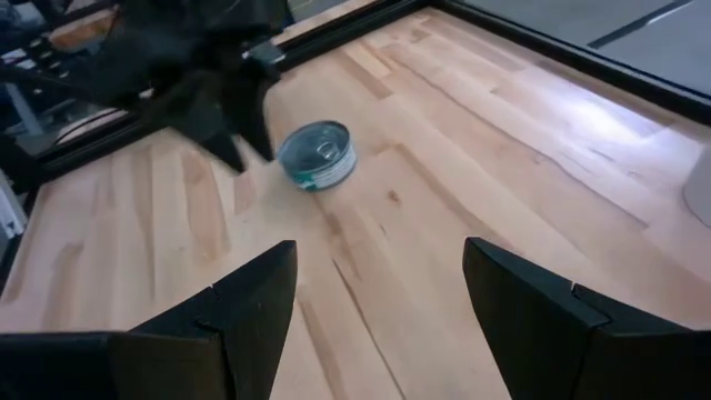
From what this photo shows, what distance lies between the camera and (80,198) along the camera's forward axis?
0.52 metres

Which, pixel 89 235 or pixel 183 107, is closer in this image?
pixel 183 107

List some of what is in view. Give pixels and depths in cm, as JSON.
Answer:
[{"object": "small round tuna can", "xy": [319, 155], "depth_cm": 38.7}]

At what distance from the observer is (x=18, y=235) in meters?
0.50

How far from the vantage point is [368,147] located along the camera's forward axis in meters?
0.43

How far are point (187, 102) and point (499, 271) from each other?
0.25 meters

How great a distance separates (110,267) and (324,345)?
282 millimetres

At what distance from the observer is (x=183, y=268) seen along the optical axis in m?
0.38

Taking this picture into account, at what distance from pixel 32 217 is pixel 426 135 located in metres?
0.56

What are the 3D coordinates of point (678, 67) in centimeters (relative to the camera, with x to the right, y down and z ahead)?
(144.8, -58.5, 160.8)

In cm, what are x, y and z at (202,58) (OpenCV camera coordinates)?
(-11.5, -10.7, 27.5)

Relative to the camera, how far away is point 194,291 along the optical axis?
1.159 feet

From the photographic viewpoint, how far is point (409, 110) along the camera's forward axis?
46.0cm

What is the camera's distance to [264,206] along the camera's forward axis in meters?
0.41

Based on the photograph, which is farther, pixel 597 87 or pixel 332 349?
pixel 597 87

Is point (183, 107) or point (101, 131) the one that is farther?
point (101, 131)

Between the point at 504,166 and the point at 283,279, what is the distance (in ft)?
1.06

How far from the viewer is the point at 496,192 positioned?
0.34 meters
